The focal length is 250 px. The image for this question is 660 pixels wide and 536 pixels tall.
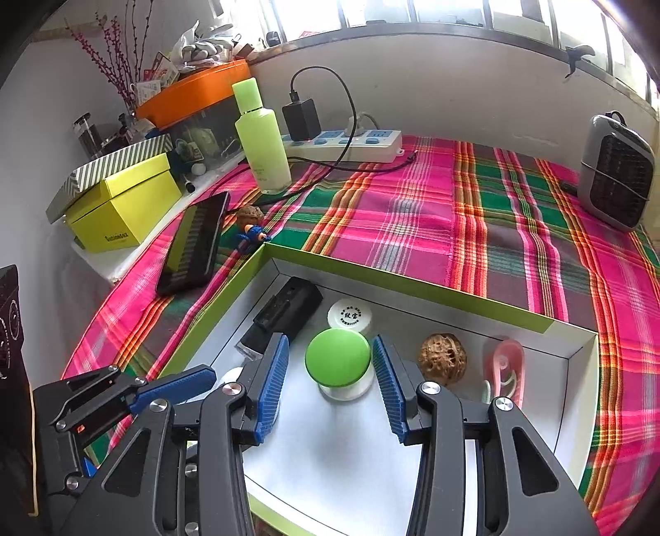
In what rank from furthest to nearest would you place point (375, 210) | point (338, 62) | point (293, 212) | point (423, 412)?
point (338, 62), point (293, 212), point (375, 210), point (423, 412)

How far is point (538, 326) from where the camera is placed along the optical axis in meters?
0.106

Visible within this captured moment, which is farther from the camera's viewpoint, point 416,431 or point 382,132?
point 382,132

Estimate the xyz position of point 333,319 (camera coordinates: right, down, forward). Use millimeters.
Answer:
(3, 25, 151)

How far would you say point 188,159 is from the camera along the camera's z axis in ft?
1.508

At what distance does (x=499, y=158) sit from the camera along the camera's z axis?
288mm

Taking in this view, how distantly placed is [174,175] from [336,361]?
0.487 metres

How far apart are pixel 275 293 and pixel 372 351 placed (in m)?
0.102

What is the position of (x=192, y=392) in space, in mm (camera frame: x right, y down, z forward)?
(-82, 70, 127)

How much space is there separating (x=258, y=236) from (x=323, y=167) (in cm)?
16.9

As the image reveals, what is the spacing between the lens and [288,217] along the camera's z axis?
0.876ft

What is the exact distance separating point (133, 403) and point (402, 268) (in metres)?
0.204

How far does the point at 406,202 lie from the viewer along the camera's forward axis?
0.245 metres

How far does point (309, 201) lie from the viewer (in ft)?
0.918

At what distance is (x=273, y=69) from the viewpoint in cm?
42.1

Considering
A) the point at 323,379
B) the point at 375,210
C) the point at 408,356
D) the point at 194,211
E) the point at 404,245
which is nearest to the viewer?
the point at 323,379

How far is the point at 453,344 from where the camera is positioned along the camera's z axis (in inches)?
4.70

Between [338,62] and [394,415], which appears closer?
[394,415]

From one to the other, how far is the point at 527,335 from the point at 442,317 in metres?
0.058

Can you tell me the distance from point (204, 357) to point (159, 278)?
141mm

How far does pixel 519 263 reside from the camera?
168 mm

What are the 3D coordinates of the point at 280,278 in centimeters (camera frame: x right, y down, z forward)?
(-3.9, 0.2, 20.8)

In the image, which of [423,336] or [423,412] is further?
[423,336]
